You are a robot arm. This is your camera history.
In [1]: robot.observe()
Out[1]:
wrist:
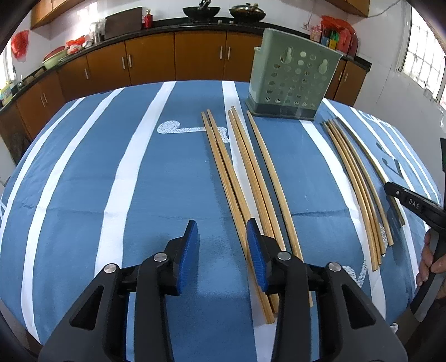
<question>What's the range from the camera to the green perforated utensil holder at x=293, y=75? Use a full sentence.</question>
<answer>Along the camera's viewing axis, the green perforated utensil holder at x=293, y=75 is 7.9 inches out.</answer>
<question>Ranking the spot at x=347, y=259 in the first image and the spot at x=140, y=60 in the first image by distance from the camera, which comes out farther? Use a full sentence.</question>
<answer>From the camera's viewpoint, the farther of the spot at x=347, y=259 in the first image and the spot at x=140, y=60 in the first image is the spot at x=140, y=60 in the first image.</answer>
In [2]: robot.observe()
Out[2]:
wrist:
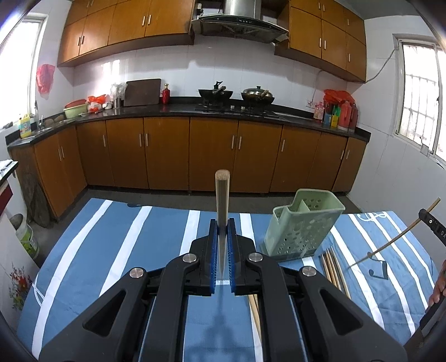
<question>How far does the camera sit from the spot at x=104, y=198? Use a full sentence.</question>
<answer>The range from the camera to the spot at x=104, y=198 is 53.4 inches.</answer>
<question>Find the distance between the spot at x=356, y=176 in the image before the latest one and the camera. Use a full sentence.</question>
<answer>From the look of it, the spot at x=356, y=176 in the image before the latest one is 7.4 inches from the camera.</answer>
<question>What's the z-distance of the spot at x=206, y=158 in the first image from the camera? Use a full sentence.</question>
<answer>The distance from the camera to the spot at x=206, y=158 in the first image comes out to 7.5 inches.</answer>
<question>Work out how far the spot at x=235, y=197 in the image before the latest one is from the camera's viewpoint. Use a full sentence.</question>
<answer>The camera sees the spot at x=235, y=197 in the image before the latest one at a depth of 6.4 inches.</answer>
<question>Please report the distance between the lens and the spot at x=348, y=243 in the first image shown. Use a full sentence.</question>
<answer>The camera sees the spot at x=348, y=243 in the first image shown at a depth of 5.3 inches.</answer>
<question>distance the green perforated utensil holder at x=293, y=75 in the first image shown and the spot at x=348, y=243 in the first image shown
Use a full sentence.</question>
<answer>The distance separating the green perforated utensil holder at x=293, y=75 in the first image shown and the spot at x=348, y=243 in the first image shown is roughly 9.1 inches.</answer>
